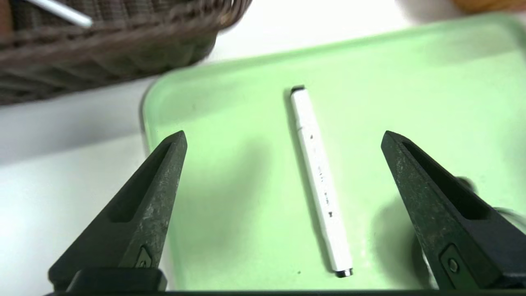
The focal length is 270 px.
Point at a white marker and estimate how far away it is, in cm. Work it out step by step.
Pixel: (320, 178)
Opposite edges: (297, 86), (345, 276)
Size in the image = sqrt((345 - 297)^2 + (276 - 86)^2) = 196 px
True size: about 15.4 cm
Distance = focal length * true size / size in the image = 270 * 15.4 / 196 = 21.2 cm
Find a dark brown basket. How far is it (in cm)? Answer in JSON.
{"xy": [150, 36], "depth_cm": 13.9}
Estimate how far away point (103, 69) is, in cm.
17.2
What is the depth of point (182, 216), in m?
0.205
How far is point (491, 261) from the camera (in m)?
0.062
